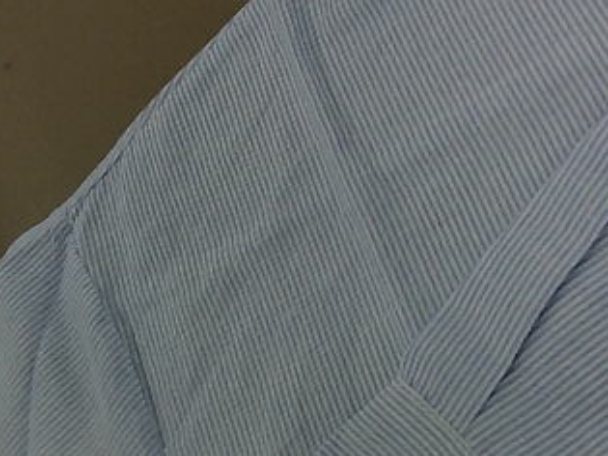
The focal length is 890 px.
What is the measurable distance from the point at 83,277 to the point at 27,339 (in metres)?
0.037

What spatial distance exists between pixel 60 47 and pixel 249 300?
0.158 meters

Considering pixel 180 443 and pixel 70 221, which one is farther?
pixel 70 221

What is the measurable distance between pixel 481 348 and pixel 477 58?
0.329ft

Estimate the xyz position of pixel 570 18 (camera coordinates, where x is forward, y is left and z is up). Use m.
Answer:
(0.299, -0.088, 0.069)

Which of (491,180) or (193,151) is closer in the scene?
(491,180)

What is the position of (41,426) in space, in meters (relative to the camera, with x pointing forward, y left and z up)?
(0.360, 0.107, -0.081)

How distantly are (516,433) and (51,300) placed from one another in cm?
20.1

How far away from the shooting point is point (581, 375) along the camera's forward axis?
26.6cm

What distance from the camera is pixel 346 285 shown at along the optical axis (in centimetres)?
31.3

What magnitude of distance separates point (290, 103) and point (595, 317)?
140mm

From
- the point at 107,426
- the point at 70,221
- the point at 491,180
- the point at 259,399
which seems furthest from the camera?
the point at 70,221

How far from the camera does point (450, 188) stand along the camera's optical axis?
303 mm

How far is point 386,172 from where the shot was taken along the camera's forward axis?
1.032 ft

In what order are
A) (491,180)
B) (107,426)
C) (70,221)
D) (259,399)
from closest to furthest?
1. (491,180)
2. (259,399)
3. (107,426)
4. (70,221)

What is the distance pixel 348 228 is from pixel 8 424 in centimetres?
16.9

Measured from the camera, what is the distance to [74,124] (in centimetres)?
39.1

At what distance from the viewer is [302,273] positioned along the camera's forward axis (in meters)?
0.323

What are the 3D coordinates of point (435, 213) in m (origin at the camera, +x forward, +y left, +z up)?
(0.304, -0.044, 0.005)

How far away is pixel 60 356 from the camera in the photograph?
0.363 m

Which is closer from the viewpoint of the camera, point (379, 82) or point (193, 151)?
point (379, 82)

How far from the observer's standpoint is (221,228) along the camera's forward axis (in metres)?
0.344

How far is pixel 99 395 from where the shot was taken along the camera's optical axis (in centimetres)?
35.1
